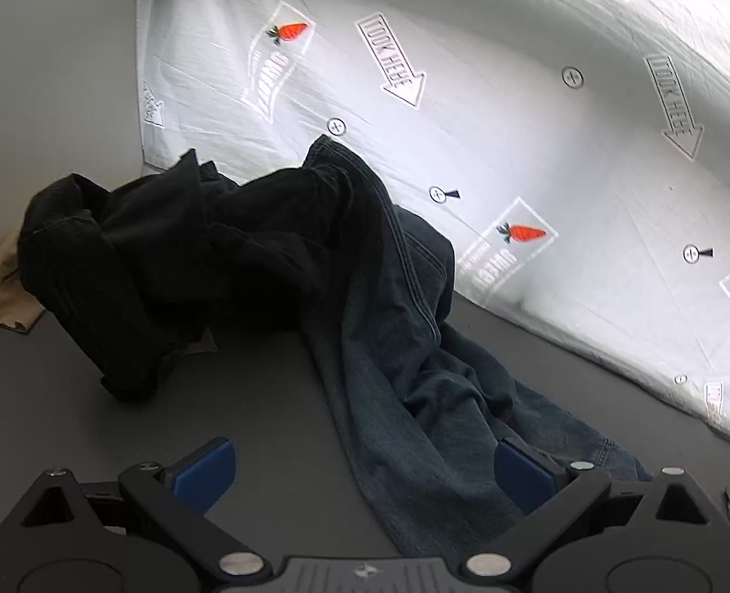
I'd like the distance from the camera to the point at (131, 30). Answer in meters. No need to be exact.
Roughly 0.59 meters.
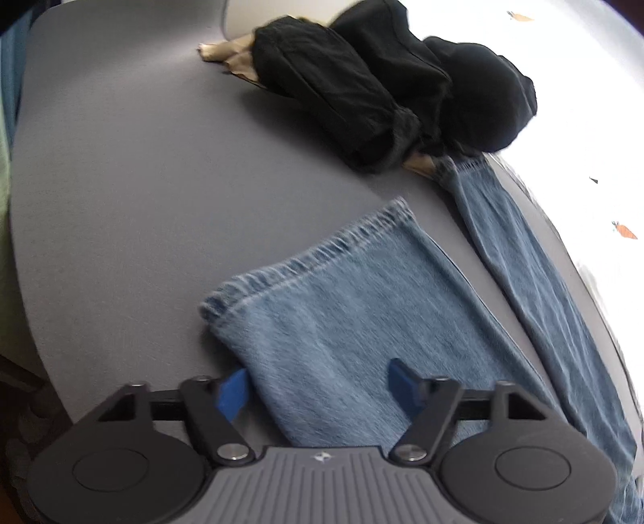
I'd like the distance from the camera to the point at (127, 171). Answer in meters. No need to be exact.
Roughly 0.20 meters.
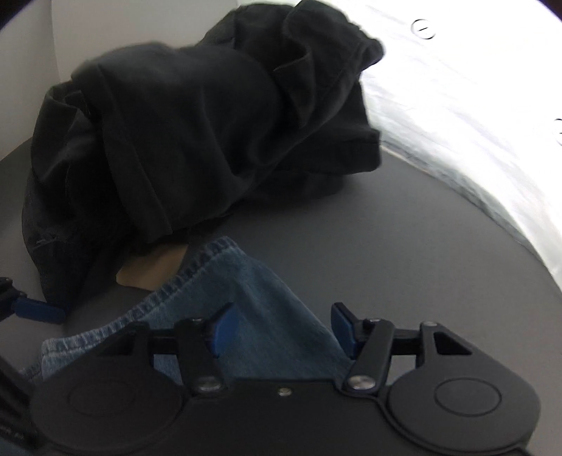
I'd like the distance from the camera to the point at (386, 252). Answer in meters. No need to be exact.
Roughly 0.24 meters.
